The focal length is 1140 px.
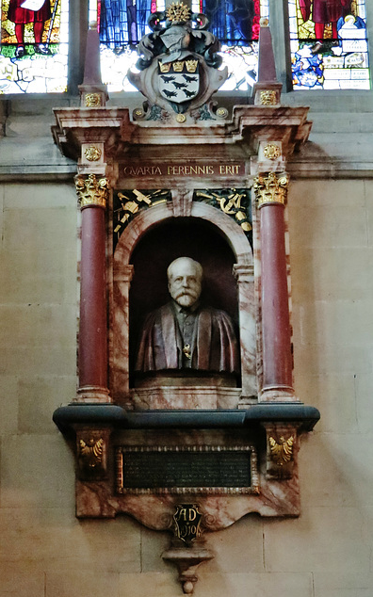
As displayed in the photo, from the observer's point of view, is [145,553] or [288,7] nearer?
[145,553]

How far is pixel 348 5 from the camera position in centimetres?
1294

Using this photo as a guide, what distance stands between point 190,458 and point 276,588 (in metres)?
1.44

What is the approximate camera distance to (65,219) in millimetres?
11641

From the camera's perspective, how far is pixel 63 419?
34.0ft

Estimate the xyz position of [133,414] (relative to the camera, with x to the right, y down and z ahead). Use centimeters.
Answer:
(-50, 109, 1068)

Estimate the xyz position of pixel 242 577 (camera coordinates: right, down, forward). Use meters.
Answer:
(0.52, 2.58, 10.56)

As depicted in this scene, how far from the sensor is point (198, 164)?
11.7 meters

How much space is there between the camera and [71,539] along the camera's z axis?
10.6 metres

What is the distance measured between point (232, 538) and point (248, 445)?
2.85ft

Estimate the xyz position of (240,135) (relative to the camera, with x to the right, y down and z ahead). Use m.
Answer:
(0.54, -1.64, 11.44)

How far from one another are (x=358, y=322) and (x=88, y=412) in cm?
289

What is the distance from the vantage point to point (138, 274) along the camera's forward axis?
11.9 meters

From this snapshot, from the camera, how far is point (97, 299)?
35.9 ft

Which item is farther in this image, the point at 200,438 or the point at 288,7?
the point at 288,7

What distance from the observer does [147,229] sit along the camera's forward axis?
1152 centimetres

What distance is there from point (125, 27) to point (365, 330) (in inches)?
175

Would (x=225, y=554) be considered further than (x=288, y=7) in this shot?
No

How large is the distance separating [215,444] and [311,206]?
2.69 metres

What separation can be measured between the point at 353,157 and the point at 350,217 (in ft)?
2.08

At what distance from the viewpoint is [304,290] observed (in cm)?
1141
